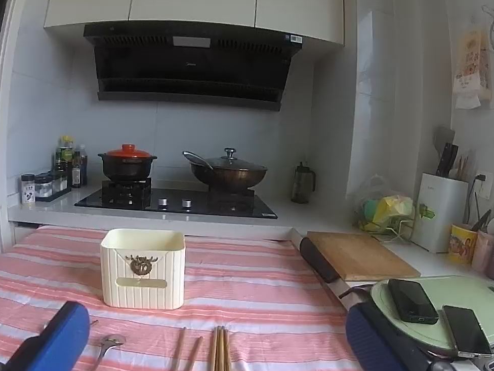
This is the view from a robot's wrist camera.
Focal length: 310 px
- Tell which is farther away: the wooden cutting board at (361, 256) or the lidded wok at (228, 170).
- The lidded wok.
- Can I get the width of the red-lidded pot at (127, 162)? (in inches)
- 8.2 in.
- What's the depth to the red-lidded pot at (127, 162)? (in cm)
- 119.4 cm.
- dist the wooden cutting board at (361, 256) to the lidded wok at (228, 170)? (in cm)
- 60.3 cm.
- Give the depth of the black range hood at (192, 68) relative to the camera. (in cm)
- 129.2 cm.
